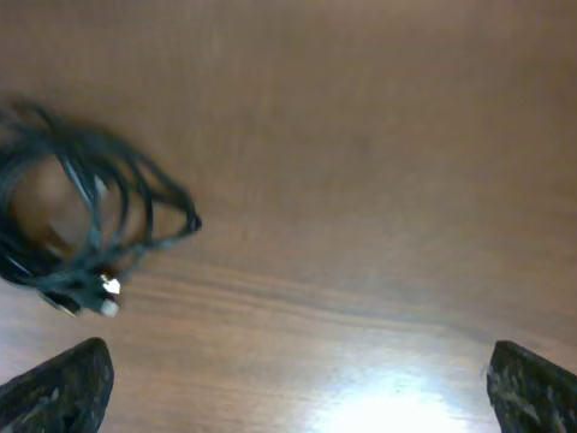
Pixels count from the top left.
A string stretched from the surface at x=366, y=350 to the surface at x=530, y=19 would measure 340 mm.
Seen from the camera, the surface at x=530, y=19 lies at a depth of 351 mm.
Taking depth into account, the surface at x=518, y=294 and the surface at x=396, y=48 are 252 mm apart.
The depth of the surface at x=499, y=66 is 350 mm.
